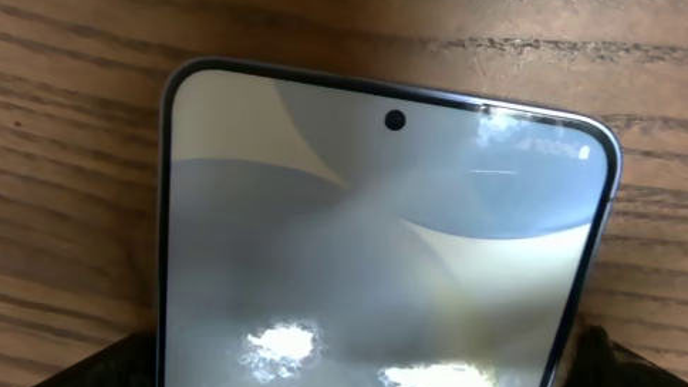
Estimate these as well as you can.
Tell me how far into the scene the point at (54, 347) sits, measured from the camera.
approx. 4.0 inches
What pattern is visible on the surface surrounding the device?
Brown wood grain
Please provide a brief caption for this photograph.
A smartphone resting on a tabletop
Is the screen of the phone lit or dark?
The screen is lit.
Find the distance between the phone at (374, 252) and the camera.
approx. 3.2 inches
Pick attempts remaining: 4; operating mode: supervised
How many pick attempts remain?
There are 4 pick attempts remaining.
